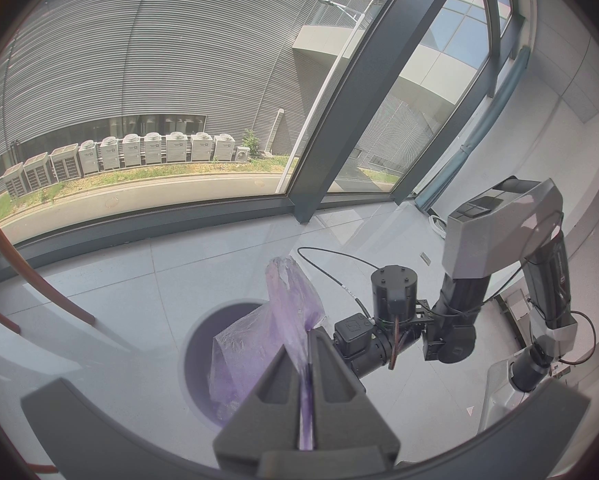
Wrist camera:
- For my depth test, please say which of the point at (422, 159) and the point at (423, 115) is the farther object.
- The point at (422, 159)
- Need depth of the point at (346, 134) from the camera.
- Approx. 58.4 cm
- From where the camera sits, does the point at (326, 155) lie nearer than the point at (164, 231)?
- Nope
